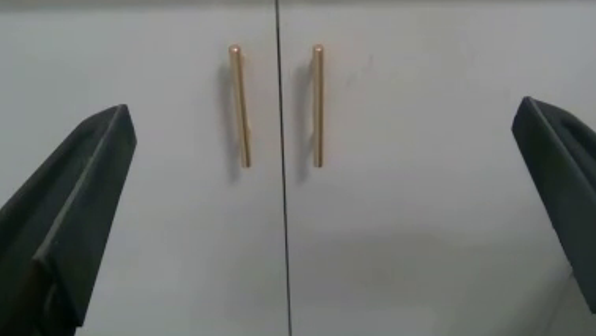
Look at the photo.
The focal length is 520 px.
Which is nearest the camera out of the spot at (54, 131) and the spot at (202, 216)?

The spot at (54, 131).

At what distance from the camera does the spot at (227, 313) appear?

78.4 cm.

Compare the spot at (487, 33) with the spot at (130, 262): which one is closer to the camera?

The spot at (487, 33).

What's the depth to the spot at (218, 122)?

55.8 cm.

